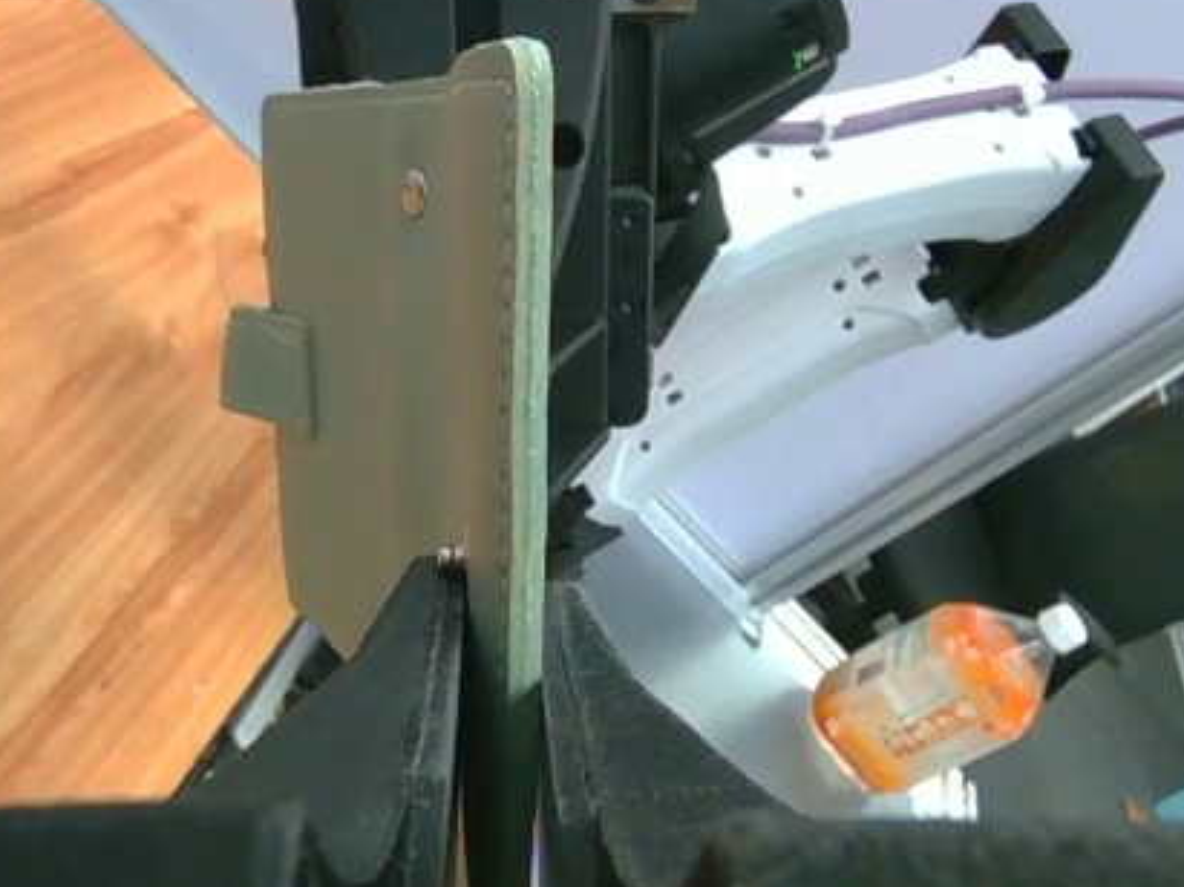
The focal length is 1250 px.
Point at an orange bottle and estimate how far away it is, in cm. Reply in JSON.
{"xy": [937, 692], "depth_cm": 88.4}
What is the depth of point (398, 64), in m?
0.232
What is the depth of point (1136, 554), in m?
2.571
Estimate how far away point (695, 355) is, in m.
0.578
